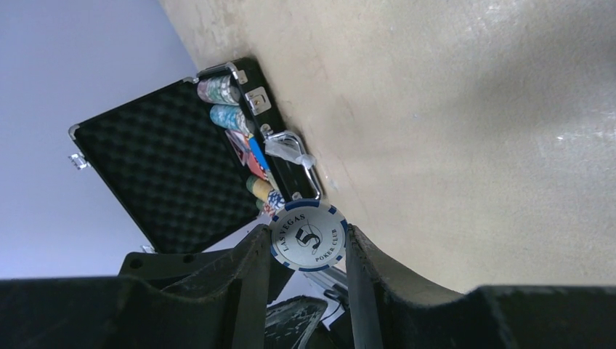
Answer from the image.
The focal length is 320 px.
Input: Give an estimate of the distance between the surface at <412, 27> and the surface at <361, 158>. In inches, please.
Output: 5.5
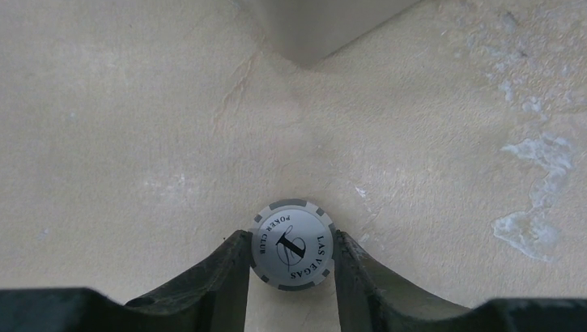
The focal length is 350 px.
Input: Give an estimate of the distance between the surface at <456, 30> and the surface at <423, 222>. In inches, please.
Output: 3.6
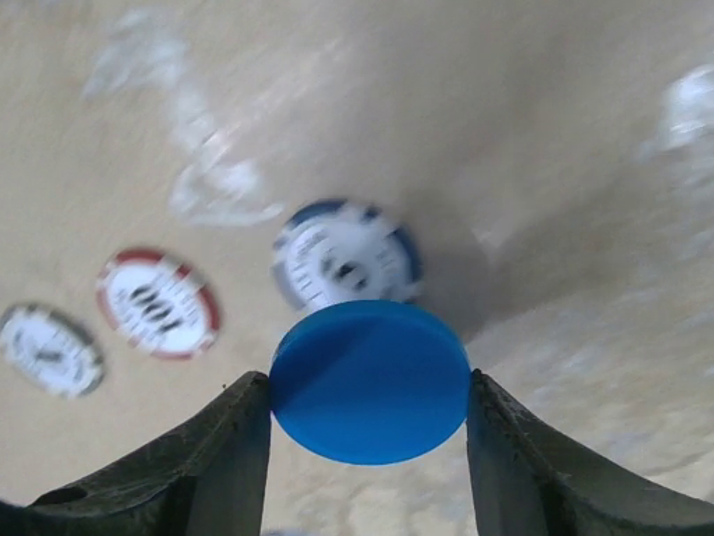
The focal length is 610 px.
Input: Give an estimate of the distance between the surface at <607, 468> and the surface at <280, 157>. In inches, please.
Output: 4.1
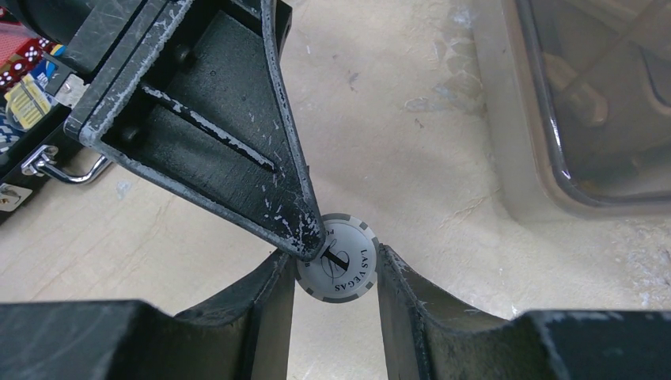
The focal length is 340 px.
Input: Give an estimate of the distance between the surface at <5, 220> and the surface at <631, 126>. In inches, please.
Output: 18.7
